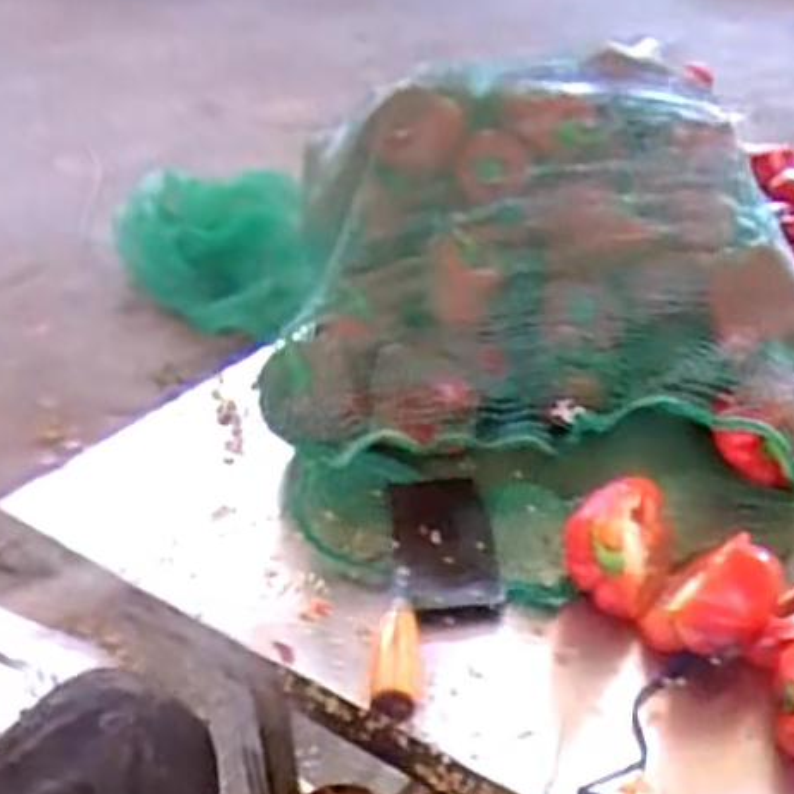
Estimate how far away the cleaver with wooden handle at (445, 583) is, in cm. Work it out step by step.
Opposite edges: (434, 480), (407, 719)
Real span ≈ 18.1 cm
Span in pixels = √((434 - 407)² + (719 - 480)²) = 241 px
Focal length ≈ 1010 px
Depth = focal length × real span / span in pixels = 1010 × 18.1 / 241 = 75.9 cm
